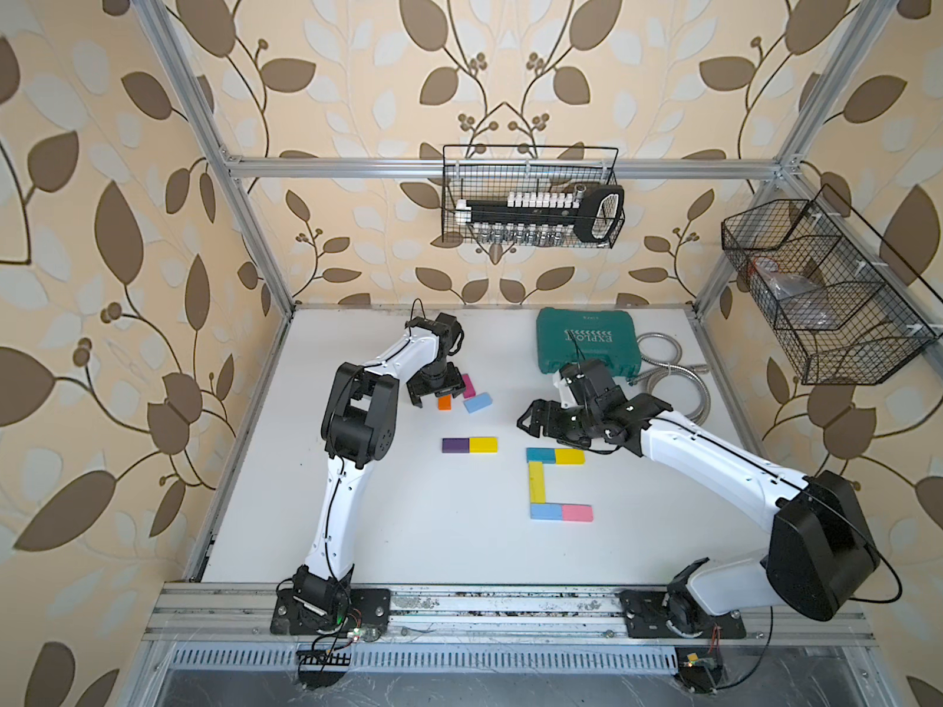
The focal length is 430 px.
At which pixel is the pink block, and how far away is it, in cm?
(571, 512), 85.2 cm
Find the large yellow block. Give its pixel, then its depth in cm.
(485, 444), 95.0 cm
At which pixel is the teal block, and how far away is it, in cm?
(532, 455), 94.2 cm
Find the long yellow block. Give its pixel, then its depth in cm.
(537, 469), 91.9 cm
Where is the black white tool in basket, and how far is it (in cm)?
(595, 212), 85.4 cm
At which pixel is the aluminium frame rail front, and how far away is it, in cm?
(185, 612), 76.6 cm
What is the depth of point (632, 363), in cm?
104.0
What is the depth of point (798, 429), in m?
0.90
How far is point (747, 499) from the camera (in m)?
0.47
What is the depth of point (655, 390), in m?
1.03
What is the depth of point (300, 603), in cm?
66.3
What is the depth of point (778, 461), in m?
0.96
